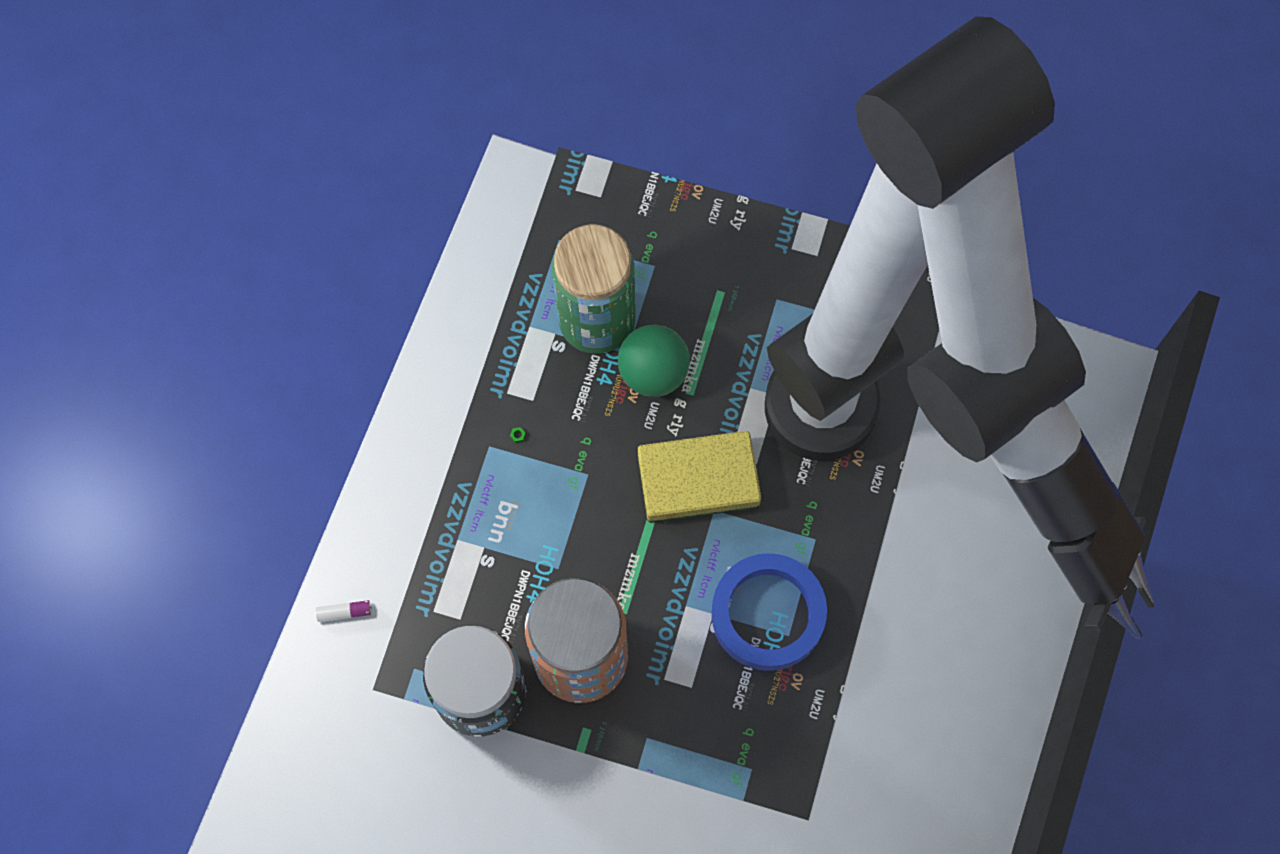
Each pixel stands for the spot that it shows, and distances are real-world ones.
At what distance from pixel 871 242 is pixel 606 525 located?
539mm

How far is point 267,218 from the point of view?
269.8cm

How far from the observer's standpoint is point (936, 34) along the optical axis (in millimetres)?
2784

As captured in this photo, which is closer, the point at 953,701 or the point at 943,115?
the point at 943,115

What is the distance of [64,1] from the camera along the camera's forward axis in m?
2.81

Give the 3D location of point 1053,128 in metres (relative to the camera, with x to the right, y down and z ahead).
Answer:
(0.604, -0.436, 2.736)

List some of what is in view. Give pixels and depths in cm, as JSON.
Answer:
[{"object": "ball", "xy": [653, 360], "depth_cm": 175.7}, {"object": "battery", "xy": [343, 611], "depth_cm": 174.0}]

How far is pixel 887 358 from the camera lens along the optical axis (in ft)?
5.39

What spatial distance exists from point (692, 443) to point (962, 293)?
588 mm

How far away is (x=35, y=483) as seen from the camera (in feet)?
8.46

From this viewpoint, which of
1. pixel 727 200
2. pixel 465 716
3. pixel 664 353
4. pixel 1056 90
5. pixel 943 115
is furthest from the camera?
pixel 1056 90

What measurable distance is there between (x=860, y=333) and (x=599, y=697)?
44.2cm

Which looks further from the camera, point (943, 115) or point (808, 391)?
point (808, 391)

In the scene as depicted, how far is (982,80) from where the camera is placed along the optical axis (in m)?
1.12

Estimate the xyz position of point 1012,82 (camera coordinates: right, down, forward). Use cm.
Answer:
(22.4, -20.7, 112.6)

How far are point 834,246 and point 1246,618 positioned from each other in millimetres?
996

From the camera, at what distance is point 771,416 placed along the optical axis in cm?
177.7

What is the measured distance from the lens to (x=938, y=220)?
1.19m
